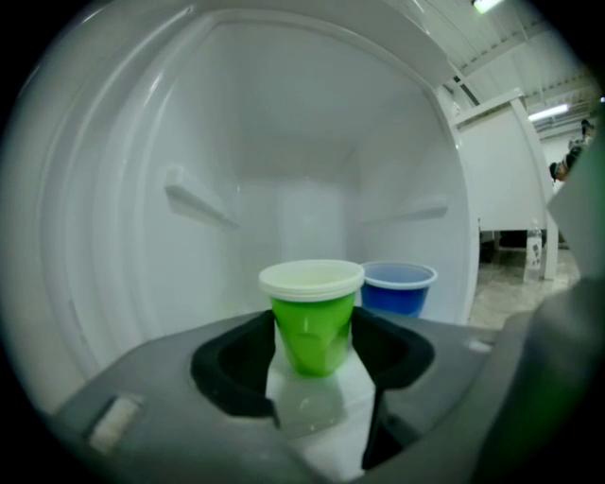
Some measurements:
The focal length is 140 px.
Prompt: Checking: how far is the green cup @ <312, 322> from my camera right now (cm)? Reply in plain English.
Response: Roughly 7.0 centimetres.

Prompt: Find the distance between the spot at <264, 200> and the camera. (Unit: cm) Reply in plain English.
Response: Around 18.3 centimetres.

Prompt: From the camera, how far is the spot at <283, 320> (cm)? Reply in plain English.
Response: Depth: 7.6 centimetres.

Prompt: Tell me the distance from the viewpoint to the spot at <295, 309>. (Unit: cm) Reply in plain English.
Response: 6.9 centimetres, roughly.

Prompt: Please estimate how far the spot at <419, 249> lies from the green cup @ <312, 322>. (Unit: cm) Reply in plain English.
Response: It's about 16.3 centimetres.

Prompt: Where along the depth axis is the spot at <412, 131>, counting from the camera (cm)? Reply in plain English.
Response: Depth: 13.3 centimetres.

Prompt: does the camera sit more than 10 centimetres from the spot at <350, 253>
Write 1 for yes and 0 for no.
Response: 1

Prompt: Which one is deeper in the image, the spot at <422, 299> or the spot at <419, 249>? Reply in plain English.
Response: The spot at <419, 249> is further away.

